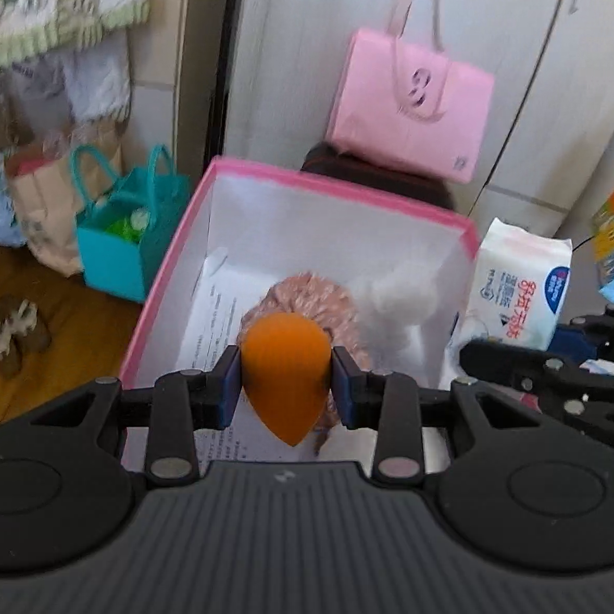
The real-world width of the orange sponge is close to 3 cm.
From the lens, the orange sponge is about 14 cm away.
